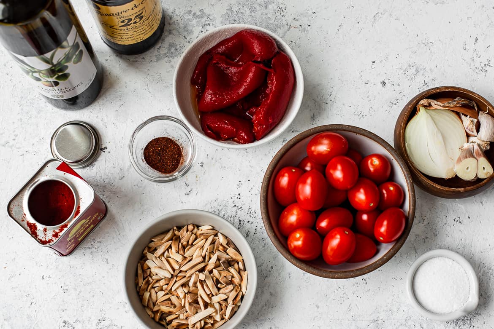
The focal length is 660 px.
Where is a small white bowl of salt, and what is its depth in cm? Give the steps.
Pixel: (442, 285)
Endpoints: (413, 262), (473, 309)
Size in pixels = √((473 − 413)² + (309 − 262)²) = 76 px
Actual size ≈ 7.2 cm
Distance = focal length × actual size / size in pixels = 660 × 7.2 / 76 = 62.5 cm
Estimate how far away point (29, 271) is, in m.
0.641
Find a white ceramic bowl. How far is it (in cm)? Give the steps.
Pixel: (187, 87)
Endpoints: (175, 71), (301, 99)
Size in pixels = √((301 − 175)² + (99 − 71)²) = 129 px
Actual size ≈ 12.3 cm
Distance = focal length × actual size / size in pixels = 660 × 12.3 / 129 = 62.9 cm
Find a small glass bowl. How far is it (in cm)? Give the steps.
Pixel: (155, 132)
Endpoints: (132, 164), (189, 129)
Size in pixels = √((189 − 132)² + (164 − 129)²) = 67 px
Actual size ≈ 6.6 cm
Distance = focal length × actual size / size in pixels = 660 × 6.6 / 67 = 65.0 cm
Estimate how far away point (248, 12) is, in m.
0.672
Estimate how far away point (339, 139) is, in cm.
58.3
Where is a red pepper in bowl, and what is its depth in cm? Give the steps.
Pixel: (243, 86)
Endpoints: (223, 139), (263, 32)
Size in pixels = √((263 − 223)² + (139 − 32)²) = 114 px
Actual size ≈ 10.8 cm
Distance = focal length × actual size / size in pixels = 660 × 10.8 / 114 = 62.5 cm
